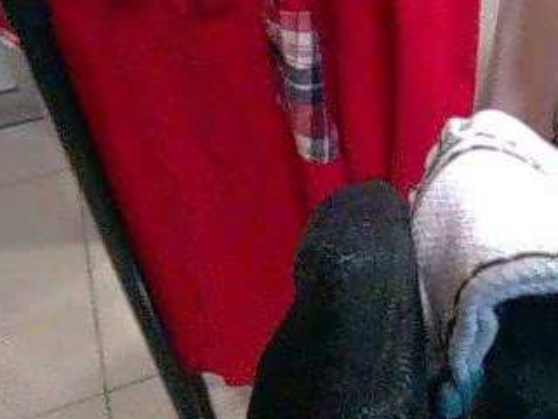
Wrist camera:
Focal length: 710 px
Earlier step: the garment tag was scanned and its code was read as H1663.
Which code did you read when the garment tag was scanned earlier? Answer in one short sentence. The garment tag's code was H1663.
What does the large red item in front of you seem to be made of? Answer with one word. Fabric
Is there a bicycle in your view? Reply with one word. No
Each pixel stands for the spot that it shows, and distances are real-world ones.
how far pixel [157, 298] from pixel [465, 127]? 56.5cm
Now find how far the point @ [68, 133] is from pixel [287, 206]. 16.7cm
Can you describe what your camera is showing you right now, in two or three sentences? A red cloth item hangs in the middle of the view, with a strip of plaid fabric in red, white and dark tones near its top. In front of it are a dark, fabric-covered shape and a whitish fabric item with dark trim. A dark bar slants down the left side, and a light tiled floor shows beyond it.
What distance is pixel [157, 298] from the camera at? 63.8cm
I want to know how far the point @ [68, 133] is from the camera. 53.4cm
